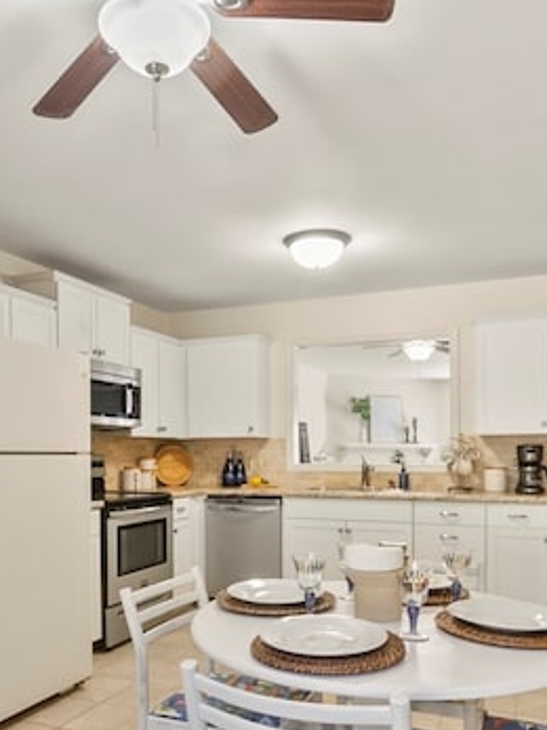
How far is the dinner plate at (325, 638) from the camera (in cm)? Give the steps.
Edges: (257, 634), (393, 634)
Real span ~ 33.4 cm
Span in the image = 393 - 257 = 136 px
Focal length ~ 680 px
Distance = focal length * real span / span in the image = 680 * 33.4 / 136 = 167.0 cm
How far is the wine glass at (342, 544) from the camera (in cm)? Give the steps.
Edges: (343, 525), (351, 594)
Real span ~ 21.3 cm
Span in the image = sqrt((351 - 343)**2 + (594 - 525)**2) = 69 px
Distance = focal length * real span / span in the image = 680 * 21.3 / 69 = 209.9 cm
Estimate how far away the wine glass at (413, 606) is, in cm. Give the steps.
Edges: (416, 563), (414, 641)
Real span ~ 20.4 cm
Span in the image = sqrt((416 - 414)**2 + (641 - 563)**2) = 78 px
Distance = focal length * real span / span in the image = 680 * 20.4 / 78 = 177.8 cm
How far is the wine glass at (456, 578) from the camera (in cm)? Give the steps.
Edges: (452, 550), (462, 599)
Real span ~ 15.1 cm
Span in the image = sqrt((462 - 452)**2 + (599 - 550)**2) = 50 px
Distance = focal length * real span / span in the image = 680 * 15.1 / 50 = 205.4 cm
